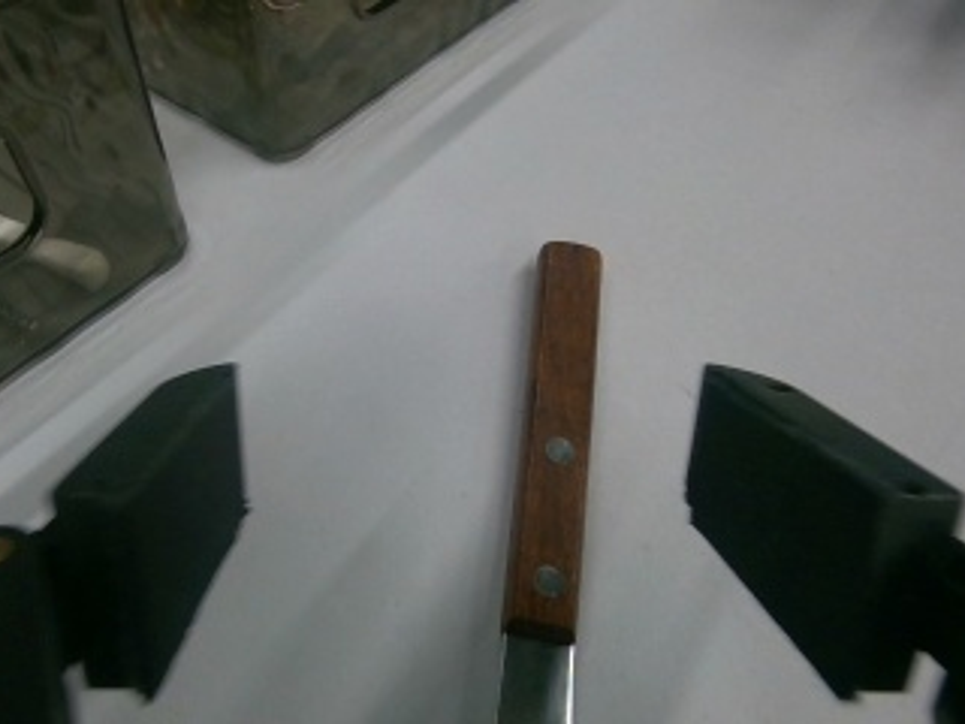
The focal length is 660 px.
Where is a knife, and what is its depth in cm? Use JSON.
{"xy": [547, 532], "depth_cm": 12.8}
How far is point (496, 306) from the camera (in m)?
0.173
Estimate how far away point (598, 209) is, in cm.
19.5
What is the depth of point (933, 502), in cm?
6.1
